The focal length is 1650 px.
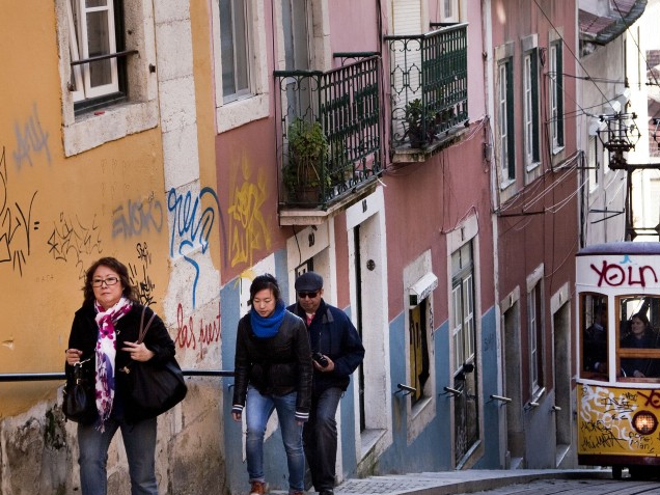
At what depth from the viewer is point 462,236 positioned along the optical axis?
68.7 ft

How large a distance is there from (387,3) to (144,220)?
7584mm

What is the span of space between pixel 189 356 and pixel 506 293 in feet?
40.8

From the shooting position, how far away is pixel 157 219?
11058 mm

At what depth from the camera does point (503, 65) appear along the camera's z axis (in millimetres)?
23240

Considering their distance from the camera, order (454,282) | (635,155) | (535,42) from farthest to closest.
1. (635,155)
2. (535,42)
3. (454,282)

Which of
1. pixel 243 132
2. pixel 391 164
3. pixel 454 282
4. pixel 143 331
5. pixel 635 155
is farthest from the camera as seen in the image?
pixel 635 155

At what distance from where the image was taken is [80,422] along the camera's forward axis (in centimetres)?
840

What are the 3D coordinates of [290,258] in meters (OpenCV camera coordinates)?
(-0.35, 0.10, 14.29)

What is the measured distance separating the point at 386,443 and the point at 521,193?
805cm

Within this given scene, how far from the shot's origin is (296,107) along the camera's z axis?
14217mm

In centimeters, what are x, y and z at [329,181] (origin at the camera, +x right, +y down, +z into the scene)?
(0, -57, 1408)

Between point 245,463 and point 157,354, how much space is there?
453 centimetres

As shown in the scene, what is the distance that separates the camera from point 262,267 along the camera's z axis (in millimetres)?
13500

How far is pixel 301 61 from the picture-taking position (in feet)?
49.5

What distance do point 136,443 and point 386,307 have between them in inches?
353

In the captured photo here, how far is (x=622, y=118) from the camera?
91.9 feet

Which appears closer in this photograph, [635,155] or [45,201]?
[45,201]

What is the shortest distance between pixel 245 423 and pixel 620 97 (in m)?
21.8

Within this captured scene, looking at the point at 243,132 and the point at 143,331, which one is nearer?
the point at 143,331

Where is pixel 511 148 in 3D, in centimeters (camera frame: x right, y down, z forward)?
(260, -142, 2379)

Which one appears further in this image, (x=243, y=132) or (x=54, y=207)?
(x=243, y=132)

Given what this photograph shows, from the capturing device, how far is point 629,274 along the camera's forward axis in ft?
64.6
